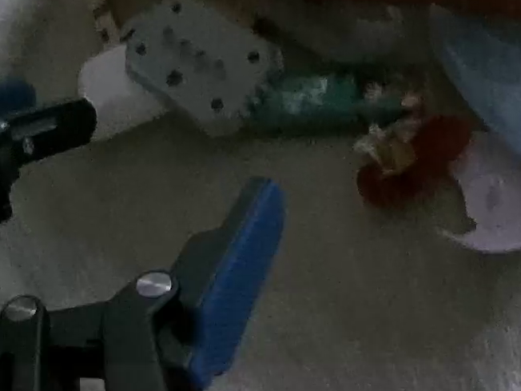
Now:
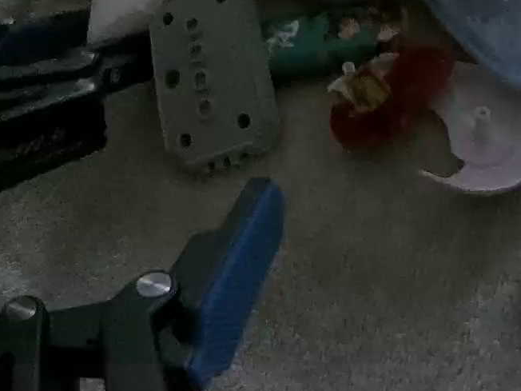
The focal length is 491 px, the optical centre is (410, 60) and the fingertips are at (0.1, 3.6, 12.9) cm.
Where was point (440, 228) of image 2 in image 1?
[453, 282]
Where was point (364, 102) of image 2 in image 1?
[391, 165]
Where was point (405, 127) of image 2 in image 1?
[425, 189]
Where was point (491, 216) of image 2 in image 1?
[498, 270]
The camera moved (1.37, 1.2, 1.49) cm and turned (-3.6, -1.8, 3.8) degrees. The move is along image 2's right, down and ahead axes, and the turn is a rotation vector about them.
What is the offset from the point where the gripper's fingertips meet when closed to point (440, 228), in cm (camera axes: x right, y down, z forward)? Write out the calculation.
Same point in image 1: (453, 282)
Lens distortion: too large to triangulate
Depth ≈ 13.1 cm
Right of the camera ≈ 0.8 cm
Down from the camera ≈ 4.7 cm
From the fingertips = (right, down, depth) - fingertips = (0.8, 4.7, 13.1) - (0.1, 3.6, 12.9) = (0.7, 1.1, 0.2) cm
Would closing now pinch that exact spot? maybe
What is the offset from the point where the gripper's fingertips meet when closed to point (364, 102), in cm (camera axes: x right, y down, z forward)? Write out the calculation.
Same point in image 1: (391, 165)
Lens distortion: small
Corrected for the turn = (391, 165) rotated by (3.6, 1.8, -3.8) degrees = (412, 134)
Shift in x = 412 - 364 = 48 px
Pixels from centre = 412 - 410 = 2 px
Depth = (focal length · move right - pixels from centre · move ahead) / shift = (491 · 1.37 - 2 · 1.49) / 48 = (672.67 - 2.98) / 48 = 669.69 / 48 = 14.0 cm
Right of the camera = (x - centre x) · depth / focal length = (364 - 410) · 14.0 / 491 = -1.3 cm
Down from the camera = (y - centre y) · depth / focal length = (102 - 60) · 14.0 / 491 = 1.2 cm
From the fingertips = (right, down, depth) - fingertips = (-1.3, 1.2, 14.0) - (0.1, 3.6, 12.9) = (-1.4, -2.4, 1.1) cm
Would closing now pinch that exact spot? no
